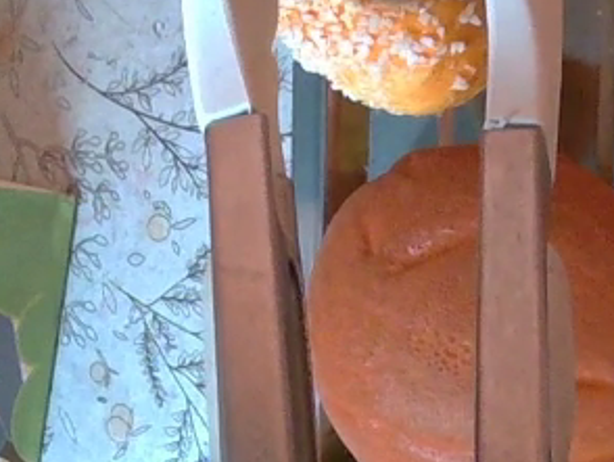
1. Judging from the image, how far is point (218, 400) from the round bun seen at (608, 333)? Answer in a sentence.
It comes to 4.4 in.
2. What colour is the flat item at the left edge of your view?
It is mostly green.
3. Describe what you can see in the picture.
My two gripper fingers are over a smooth round bun, with another bun topped with sugar bits beyond it and a surface patterned with branches and leaves to the left.
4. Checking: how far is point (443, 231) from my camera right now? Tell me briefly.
Close to 7.1 in.
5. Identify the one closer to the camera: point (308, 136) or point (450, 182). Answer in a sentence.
The nearer one is point (450, 182).
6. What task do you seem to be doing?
I seem to be reaching down to pick up a bun.
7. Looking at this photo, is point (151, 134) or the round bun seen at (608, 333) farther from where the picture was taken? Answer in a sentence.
Point (151, 134) is further away.
